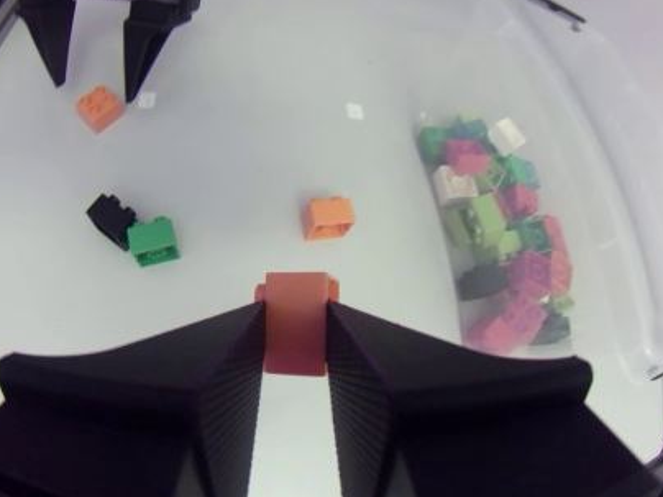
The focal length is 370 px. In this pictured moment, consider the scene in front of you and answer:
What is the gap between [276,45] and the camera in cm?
35.4

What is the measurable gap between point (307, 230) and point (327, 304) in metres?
0.179

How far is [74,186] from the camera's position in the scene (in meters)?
0.244

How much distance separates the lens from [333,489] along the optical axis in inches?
8.93

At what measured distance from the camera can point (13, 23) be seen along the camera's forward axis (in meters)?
0.270

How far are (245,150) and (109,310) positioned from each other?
0.555 feet

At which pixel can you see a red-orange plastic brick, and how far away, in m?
[296, 291], 0.102 m

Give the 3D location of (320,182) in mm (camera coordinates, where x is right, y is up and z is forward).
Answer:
(-9, 54, 307)

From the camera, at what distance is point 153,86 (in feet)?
0.969

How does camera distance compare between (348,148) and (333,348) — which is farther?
(348,148)

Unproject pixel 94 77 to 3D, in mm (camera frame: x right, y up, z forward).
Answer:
(-229, 162, 280)

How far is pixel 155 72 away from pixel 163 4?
130mm

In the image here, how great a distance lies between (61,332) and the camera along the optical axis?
208 millimetres

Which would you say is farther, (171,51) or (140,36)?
(171,51)

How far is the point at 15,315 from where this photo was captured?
19.8cm

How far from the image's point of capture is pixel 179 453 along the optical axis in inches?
1.52

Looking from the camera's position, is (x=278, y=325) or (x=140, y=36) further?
(x=140, y=36)

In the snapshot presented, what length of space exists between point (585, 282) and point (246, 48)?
1.192ft
